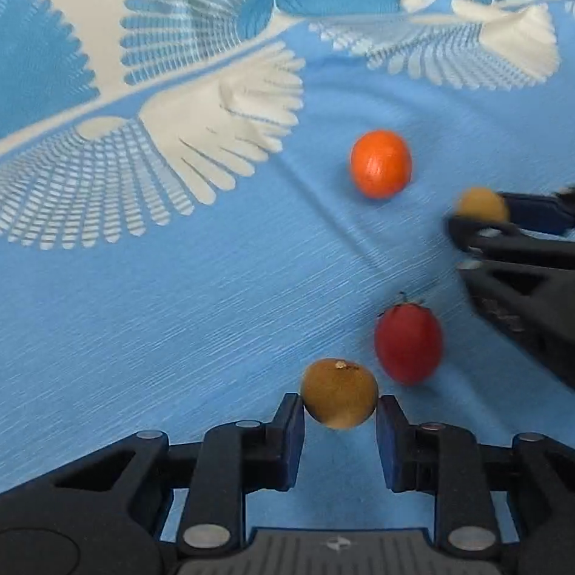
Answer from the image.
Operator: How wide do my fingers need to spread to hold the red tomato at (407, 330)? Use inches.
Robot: 1.1 in.
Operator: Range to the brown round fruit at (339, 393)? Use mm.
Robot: 140 mm.
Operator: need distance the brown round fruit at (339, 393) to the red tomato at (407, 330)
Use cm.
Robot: 5.4 cm.
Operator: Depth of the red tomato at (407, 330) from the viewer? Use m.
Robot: 0.183 m.
